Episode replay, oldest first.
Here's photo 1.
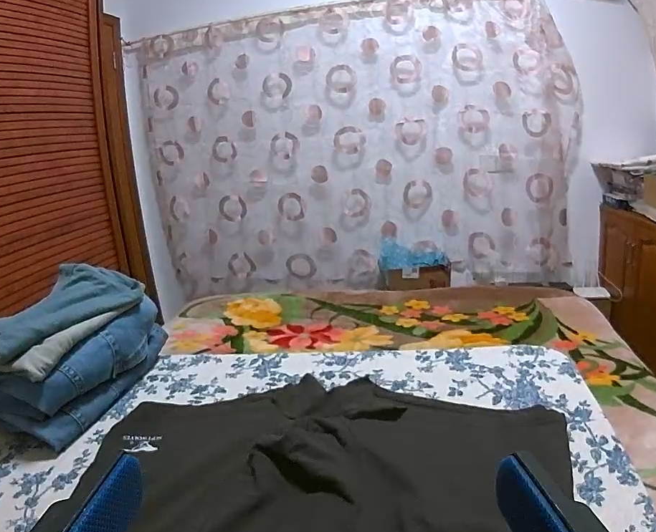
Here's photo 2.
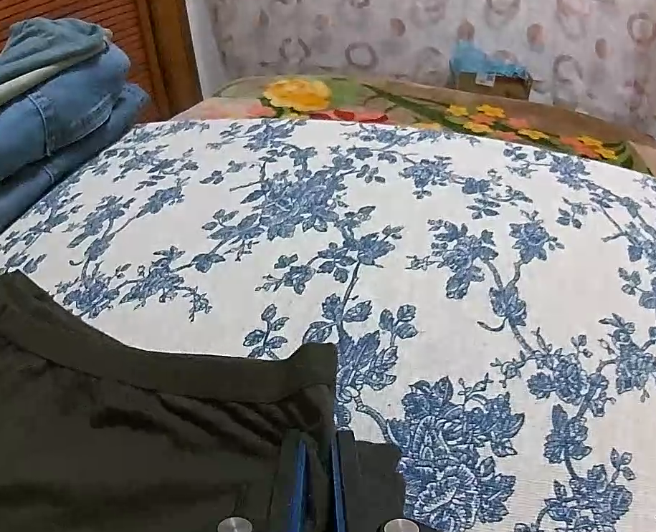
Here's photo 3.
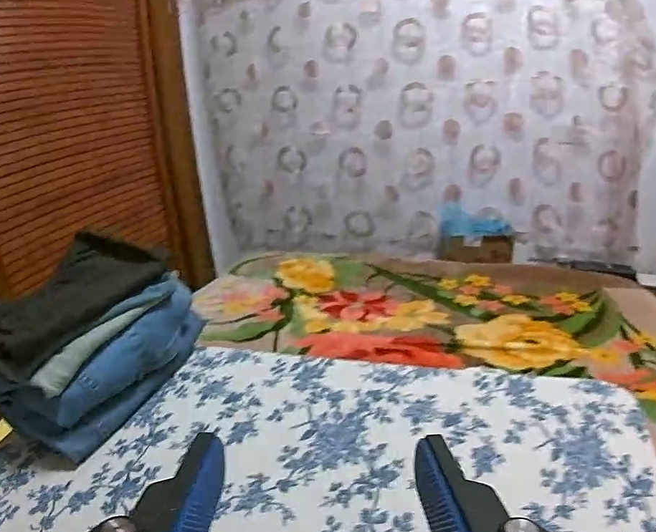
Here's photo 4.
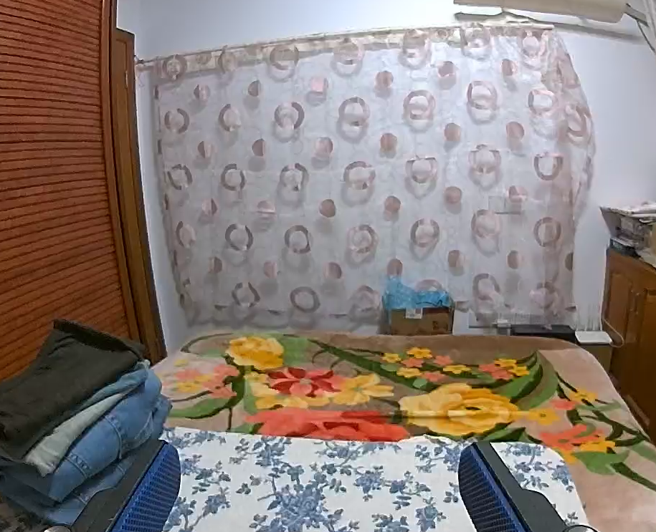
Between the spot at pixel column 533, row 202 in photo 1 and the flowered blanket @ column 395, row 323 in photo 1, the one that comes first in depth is the flowered blanket @ column 395, row 323 in photo 1.
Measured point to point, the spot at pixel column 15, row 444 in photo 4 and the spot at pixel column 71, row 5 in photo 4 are 4.2 feet apart.
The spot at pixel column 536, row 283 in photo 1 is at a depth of 6.5 feet.
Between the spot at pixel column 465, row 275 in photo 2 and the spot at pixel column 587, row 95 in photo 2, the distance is 6.0 feet.
